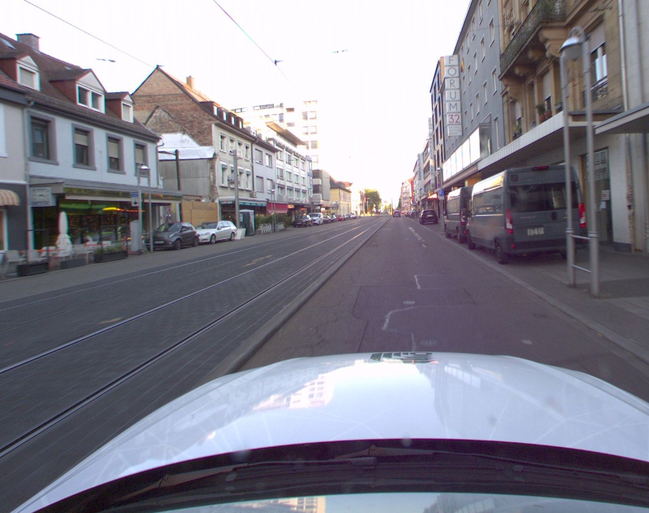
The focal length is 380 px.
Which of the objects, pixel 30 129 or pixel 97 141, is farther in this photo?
pixel 97 141

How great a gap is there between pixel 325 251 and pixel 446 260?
16.5 ft

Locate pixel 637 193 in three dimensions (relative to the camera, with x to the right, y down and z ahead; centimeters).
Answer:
(851, -163, 881)

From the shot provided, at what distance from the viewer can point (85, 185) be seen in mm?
20279

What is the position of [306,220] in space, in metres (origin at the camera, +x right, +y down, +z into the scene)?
(-2.03, -4.86, 52.64)

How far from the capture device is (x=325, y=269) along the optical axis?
986 cm

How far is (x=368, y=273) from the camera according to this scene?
9.42 m

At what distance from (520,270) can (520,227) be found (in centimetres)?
108

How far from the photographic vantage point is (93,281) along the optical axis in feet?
35.4

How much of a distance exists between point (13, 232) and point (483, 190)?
19704 mm

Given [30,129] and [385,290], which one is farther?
[30,129]

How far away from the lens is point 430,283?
775 centimetres

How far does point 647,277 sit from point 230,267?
10.0 metres

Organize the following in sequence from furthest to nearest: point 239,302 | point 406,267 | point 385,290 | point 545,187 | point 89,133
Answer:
point 89,133
point 406,267
point 545,187
point 385,290
point 239,302

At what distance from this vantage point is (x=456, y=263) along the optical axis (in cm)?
1026

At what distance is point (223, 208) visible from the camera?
38099 mm

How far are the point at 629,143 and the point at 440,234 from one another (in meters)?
13.4

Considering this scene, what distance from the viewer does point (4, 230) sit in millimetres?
18771

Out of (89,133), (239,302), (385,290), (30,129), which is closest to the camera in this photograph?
(239,302)

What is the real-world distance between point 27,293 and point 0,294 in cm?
74

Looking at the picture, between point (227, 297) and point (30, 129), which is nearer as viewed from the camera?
point (227, 297)

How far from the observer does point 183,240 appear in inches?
935

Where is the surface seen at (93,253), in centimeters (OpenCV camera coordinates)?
(-936, -28, 1806)
